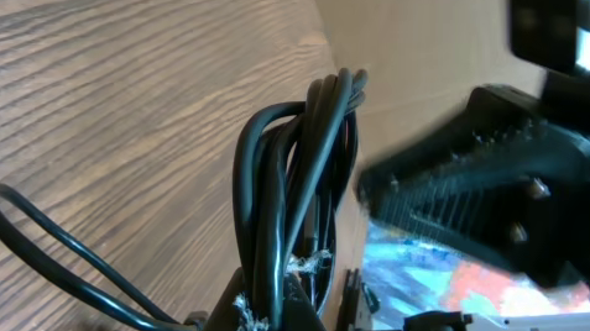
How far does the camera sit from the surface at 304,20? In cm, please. Estimated at 76.4 cm.
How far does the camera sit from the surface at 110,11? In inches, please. Roughly 10.7 in.
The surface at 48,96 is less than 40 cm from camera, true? yes
